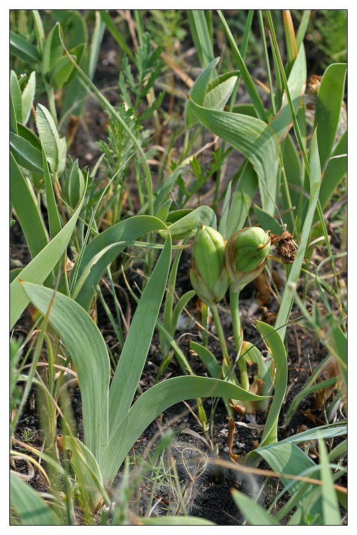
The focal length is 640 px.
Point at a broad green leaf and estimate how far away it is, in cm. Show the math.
Position in the image: (303, 239)
Opposite edges: (281, 339), (315, 130)
Apparent span = √((315 - 281)² + (339 - 130)²) = 212 px
Real span ≈ 12.7 cm
Depth = focal length × real span / apparent span = 640 × 12.7 / 212 = 38.3 cm
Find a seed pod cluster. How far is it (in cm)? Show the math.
Position in the image: (226, 261)
Opposite edges: (192, 286), (267, 233)
Apparent span = √((267 - 192)² + (286 - 233)²) = 92 px
Real span ≈ 5.4 cm
Depth = focal length × real span / apparent span = 640 × 5.4 / 92 = 37.6 cm
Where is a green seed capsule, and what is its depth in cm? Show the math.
Position in the image: (209, 266)
Opposite edges: (207, 227), (210, 306)
Apparent span = √((210 - 207)² + (306 - 227)²) = 79 px
Real span ≈ 4.7 cm
Depth = focal length × real span / apparent span = 640 × 4.7 / 79 = 38.1 cm
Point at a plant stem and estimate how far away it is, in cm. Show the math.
Position in the image: (239, 338)
Opposite edges: (232, 291), (247, 390)
Apparent span = √((247 - 232)² + (390 - 291)²) = 100 px
Real span ≈ 6.4 cm
Depth = focal length × real span / apparent span = 640 × 6.4 / 100 = 41.0 cm
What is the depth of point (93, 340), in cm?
36.5
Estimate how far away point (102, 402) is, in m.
0.371
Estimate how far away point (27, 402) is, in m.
0.448
